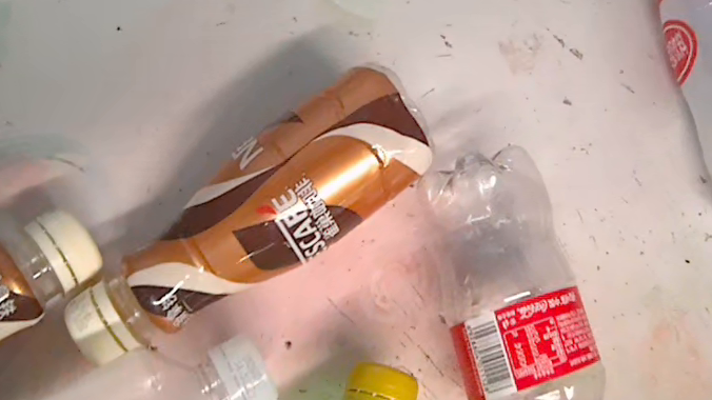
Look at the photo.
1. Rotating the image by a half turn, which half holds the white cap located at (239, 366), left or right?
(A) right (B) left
A
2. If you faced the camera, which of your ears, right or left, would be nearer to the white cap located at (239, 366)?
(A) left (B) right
B
